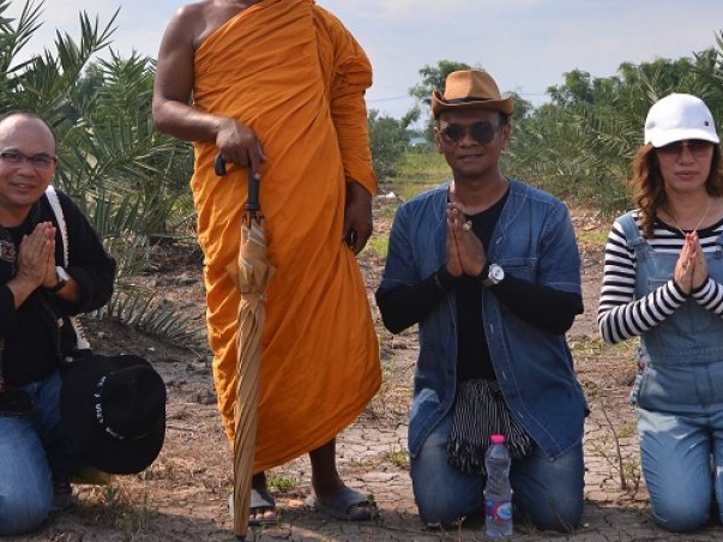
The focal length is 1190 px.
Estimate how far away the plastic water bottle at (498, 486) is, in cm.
360.7
